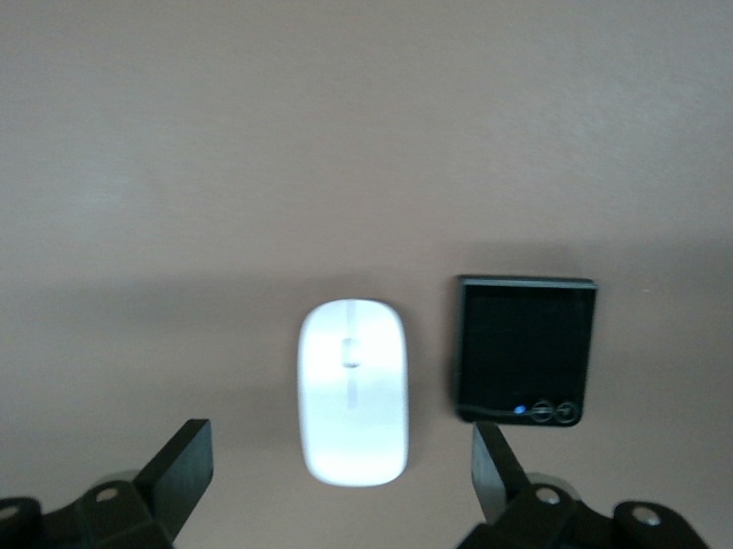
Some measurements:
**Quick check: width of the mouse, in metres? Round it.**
Around 0.06m, I'd say.

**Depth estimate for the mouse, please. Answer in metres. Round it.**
Somewhere near 0.23m.

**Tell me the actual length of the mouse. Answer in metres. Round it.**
Around 0.11m long.

